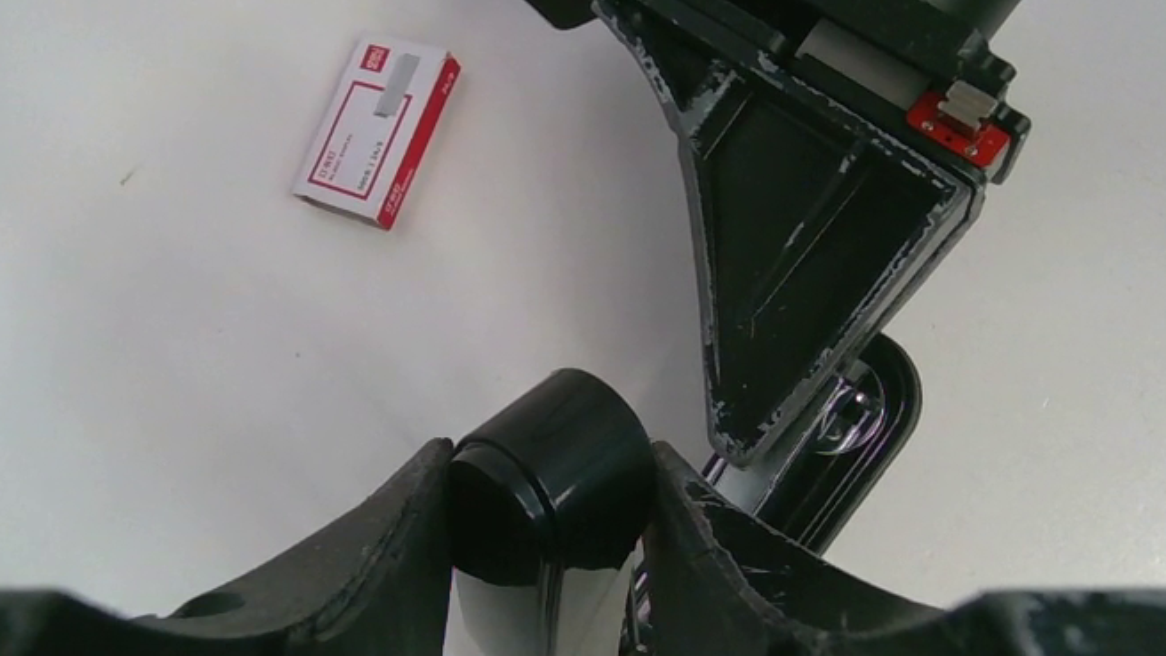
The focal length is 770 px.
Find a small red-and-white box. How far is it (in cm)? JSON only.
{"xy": [399, 80], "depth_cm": 28.1}
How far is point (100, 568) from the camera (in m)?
0.288
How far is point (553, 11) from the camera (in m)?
0.243
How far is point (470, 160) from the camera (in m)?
0.283
